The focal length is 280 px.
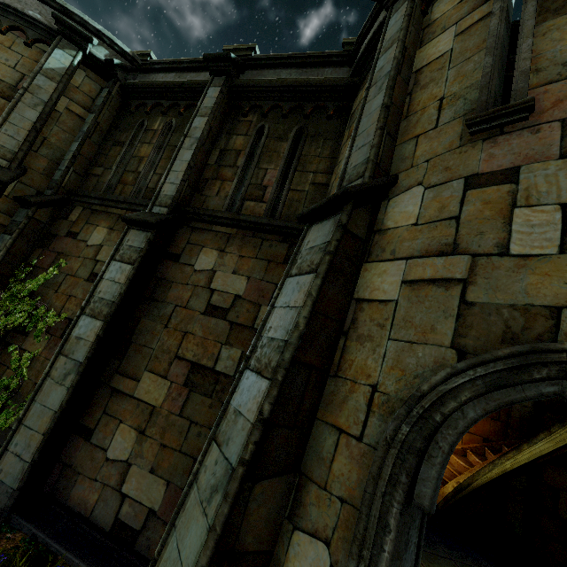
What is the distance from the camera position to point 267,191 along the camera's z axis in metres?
6.12

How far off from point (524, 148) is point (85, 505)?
23.8 feet

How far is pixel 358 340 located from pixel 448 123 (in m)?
2.68

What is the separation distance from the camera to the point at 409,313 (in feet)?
8.45

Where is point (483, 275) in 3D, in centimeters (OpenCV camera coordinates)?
(161, -6, 229)

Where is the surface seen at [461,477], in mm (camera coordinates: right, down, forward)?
(4224, 4625, 6742)

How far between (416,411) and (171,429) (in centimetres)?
399

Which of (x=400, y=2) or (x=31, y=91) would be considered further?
(x=31, y=91)

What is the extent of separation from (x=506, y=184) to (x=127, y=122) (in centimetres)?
926

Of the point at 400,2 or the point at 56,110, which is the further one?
the point at 56,110

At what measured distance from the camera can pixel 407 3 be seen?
14.1 feet

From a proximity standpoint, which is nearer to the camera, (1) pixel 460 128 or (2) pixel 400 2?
(1) pixel 460 128

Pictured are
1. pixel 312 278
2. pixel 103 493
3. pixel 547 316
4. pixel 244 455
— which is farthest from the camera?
pixel 103 493

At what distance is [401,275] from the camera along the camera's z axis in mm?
2828

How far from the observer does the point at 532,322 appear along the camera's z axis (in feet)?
6.45

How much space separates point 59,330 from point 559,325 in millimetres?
7621

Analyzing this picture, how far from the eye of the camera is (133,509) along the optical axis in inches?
167

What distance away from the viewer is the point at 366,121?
4.06 m

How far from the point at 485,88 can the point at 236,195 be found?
465cm

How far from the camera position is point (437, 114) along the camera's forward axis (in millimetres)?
3416

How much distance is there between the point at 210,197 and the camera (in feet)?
21.2

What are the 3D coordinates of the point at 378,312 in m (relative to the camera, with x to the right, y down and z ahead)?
(0.95, 0.29, 2.83)

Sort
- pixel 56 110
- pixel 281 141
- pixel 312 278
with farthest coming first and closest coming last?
pixel 56 110 → pixel 281 141 → pixel 312 278
